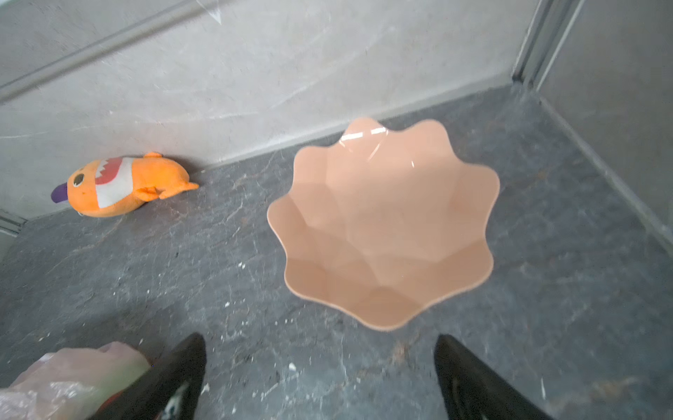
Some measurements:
How should I move — left/right, up/down — so the gripper aims at the bag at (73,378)?
25.7 centimeters left, 16.2 centimeters down

For alignment with the peach scalloped plate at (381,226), what lateral step should the arm take?
7.6 centimeters right

how far forward must the claw go to be level with the bag
7.7 centimeters

